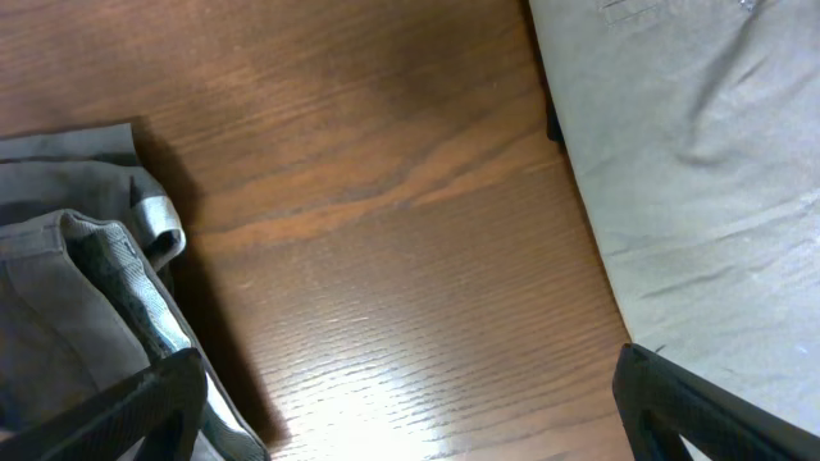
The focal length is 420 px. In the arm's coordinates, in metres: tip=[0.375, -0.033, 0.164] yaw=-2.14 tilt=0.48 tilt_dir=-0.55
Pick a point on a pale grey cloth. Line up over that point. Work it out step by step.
Pale grey cloth: at (684, 76)
Spot straight below the gripper: (410, 296)
Error right in the picture ≈ 0.151 m
Error up in the picture ≈ 0.126 m
Picture right, in the arm's axes = (cos(yaw), sin(yaw)) = (cos(-2.14), sin(-2.14)) = (-0.539, -0.842)
Picture up, in the arm's axes = (-sin(yaw), cos(yaw)) = (0.842, -0.539)
Move = error right · picture right + error up · picture up = 0.151 · (-0.539, -0.842) + 0.126 · (0.842, -0.539) = (0.025, -0.195) m
New position = tip + move = (0.375, -0.033) + (0.025, -0.195) = (0.400, -0.228) m
Distance to move = √(0.025² + (-0.195)²) = 0.197 m
Lined up already (within 0.02 m)? 0.197 ≥ 0.02, so no
